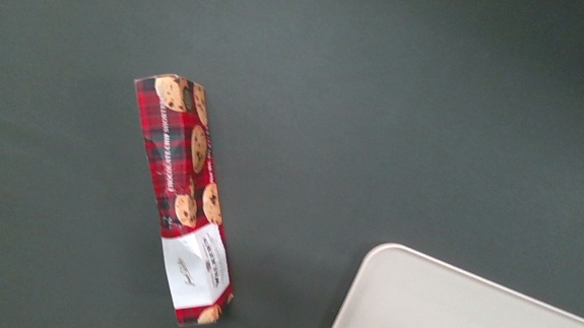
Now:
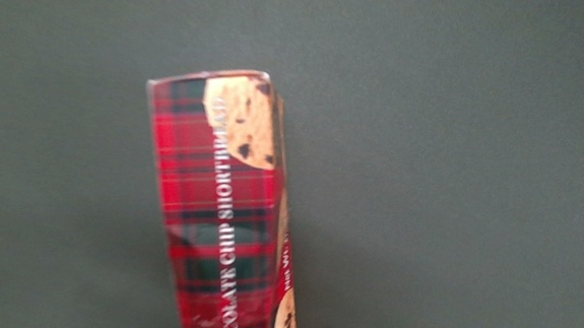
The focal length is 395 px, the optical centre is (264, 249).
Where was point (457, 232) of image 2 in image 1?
[298, 150]
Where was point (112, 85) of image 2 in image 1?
[122, 84]
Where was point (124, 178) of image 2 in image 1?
[129, 130]
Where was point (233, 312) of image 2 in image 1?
[170, 168]
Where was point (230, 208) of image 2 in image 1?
[167, 128]
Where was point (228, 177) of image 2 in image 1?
[165, 115]
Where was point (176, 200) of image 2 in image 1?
[146, 125]
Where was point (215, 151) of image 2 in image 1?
[160, 105]
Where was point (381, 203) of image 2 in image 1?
[257, 137]
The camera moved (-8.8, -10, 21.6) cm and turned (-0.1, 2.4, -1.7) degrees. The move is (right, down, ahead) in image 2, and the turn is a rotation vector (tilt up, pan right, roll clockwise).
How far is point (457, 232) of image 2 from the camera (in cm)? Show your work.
In image 1: (298, 150)
Lens distortion: small
Corrected for the turn = (298, 150) rotated by (0.1, -2.4, 1.7) degrees = (284, 150)
Parallax in x = 284 - 457 = -173 px
Pixels from centre = 284 - 264 = 20 px
Depth = (focal length * move right - pixels from centre * move ahead) / parallax = (395 * (-8.8) - 20 * 21.6) / (-173) = (-3476 - 432) / (-173) = -3908 / (-173) = 22.6 cm
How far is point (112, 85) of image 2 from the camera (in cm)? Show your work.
In image 1: (122, 84)
Lens distortion: small
Corrected for the turn = (122, 84) rotated by (0.1, -2.4, 1.7) degrees = (108, 76)
Parallax in y = 76 - 85 = -9 px, too small to triangulate
Depth ≈ 21.2 cm
